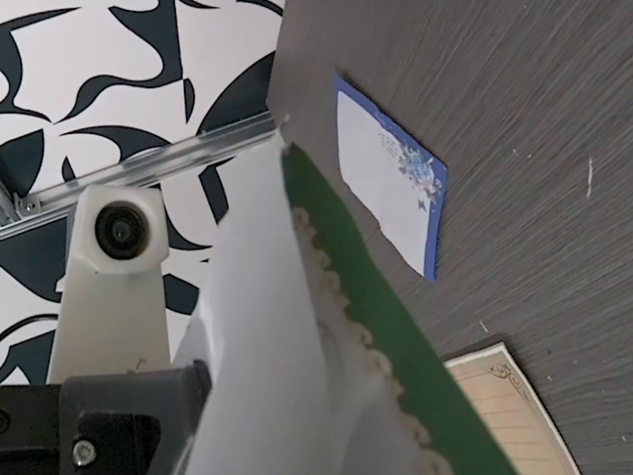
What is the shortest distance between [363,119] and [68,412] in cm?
45.7

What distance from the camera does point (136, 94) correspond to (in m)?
0.713

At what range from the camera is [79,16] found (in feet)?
1.869

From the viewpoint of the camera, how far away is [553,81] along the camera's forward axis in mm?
373

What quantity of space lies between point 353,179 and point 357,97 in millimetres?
100

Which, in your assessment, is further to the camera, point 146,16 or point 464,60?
point 146,16

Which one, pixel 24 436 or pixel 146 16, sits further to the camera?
pixel 146 16

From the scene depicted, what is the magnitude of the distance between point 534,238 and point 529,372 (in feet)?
0.363

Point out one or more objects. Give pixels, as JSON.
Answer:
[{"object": "green scalloped band", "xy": [420, 405]}]

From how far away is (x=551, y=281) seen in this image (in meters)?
0.438

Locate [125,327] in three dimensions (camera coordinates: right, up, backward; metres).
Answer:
(-0.072, -0.031, -0.221)

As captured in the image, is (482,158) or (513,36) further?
(482,158)

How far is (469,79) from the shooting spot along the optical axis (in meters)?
0.438

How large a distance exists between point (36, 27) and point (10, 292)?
1.206 ft

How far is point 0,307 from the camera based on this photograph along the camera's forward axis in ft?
2.492

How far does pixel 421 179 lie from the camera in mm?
534

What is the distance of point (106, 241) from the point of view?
22.1cm

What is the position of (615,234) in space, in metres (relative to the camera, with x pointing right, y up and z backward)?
(0.152, 0.003, -0.376)
